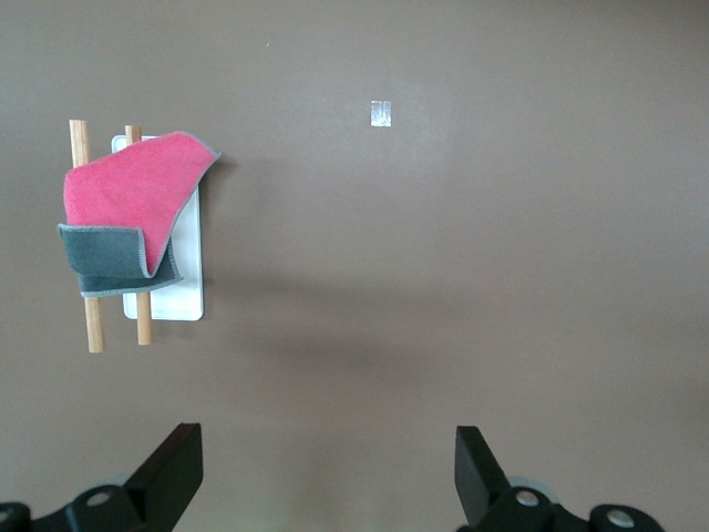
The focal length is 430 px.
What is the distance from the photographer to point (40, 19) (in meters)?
0.53

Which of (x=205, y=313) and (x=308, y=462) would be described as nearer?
(x=205, y=313)

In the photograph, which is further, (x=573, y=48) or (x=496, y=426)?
(x=496, y=426)

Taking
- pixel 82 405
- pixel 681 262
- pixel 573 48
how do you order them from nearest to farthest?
pixel 573 48 < pixel 681 262 < pixel 82 405

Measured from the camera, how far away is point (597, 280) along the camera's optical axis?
57.6 cm

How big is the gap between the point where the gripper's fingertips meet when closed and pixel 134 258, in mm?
370

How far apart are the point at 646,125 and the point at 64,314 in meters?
0.82

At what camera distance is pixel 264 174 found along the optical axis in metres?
0.56

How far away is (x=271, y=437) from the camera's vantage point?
2.054 ft

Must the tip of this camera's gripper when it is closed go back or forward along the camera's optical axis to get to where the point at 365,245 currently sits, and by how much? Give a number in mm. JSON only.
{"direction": "forward", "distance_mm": 408}

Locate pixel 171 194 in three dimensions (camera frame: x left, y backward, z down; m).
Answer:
(0.209, -0.478, -0.085)

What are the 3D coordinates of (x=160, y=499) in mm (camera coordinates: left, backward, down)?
(55, -119, 64)

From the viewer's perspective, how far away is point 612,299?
0.58 metres

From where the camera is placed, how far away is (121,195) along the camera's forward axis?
441 mm

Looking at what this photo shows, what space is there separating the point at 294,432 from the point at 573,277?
44.8 cm

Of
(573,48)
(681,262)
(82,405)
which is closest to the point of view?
(573,48)

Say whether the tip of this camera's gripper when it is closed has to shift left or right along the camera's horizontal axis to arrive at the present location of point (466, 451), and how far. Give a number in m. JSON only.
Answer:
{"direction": "right", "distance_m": 0.044}

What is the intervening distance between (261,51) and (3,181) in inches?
15.13

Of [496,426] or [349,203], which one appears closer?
[349,203]

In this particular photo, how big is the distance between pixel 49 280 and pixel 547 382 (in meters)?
0.71

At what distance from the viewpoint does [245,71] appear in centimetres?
53.4

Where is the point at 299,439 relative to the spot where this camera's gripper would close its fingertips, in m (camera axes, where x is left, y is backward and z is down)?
(0.075, -0.462, 0.184)

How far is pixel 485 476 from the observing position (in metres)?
0.12

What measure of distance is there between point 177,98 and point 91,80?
11.1 centimetres

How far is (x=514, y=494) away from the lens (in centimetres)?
10.6

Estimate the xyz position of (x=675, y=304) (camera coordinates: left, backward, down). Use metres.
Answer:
(-0.433, -0.581, 0.046)

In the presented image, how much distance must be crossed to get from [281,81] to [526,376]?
0.51m
